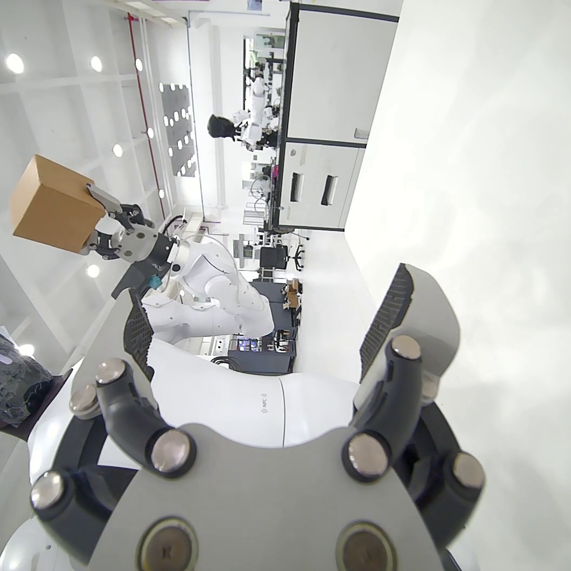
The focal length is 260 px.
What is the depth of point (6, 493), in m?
3.209
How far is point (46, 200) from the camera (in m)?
0.314
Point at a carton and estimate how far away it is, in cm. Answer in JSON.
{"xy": [50, 206], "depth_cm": 32.1}
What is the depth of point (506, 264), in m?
0.265
